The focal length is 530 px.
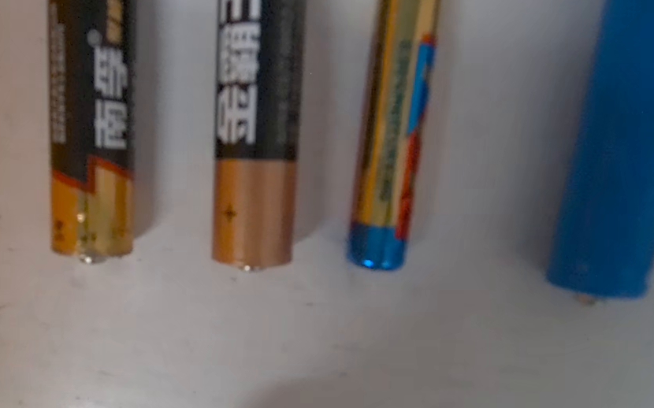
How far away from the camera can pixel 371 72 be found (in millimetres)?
91

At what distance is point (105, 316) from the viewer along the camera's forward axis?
0.092 metres

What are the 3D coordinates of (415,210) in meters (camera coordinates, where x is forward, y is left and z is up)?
(0.099, -0.014, -0.002)

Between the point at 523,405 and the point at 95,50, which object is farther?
the point at 523,405

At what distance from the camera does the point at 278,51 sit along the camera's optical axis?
82 mm

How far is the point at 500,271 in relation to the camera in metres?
0.101

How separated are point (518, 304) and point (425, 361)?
1.8 centimetres

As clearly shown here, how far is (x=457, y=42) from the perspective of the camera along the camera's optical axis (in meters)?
0.098

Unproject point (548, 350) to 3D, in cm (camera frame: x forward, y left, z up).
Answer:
(10.3, -3.8, -2.5)

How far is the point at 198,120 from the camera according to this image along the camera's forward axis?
0.093 m

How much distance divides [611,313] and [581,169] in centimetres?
2.7

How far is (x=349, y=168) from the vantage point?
97mm

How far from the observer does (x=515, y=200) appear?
0.331 feet

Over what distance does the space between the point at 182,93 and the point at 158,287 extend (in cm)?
3.2

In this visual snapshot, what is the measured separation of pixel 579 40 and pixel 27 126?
3.62 inches

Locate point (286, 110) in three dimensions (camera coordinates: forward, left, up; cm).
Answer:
(8.4, 0.7, 1.3)

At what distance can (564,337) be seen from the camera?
0.103 m

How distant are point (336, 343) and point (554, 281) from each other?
36 mm

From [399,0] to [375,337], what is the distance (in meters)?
0.051

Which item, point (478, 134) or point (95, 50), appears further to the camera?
point (478, 134)
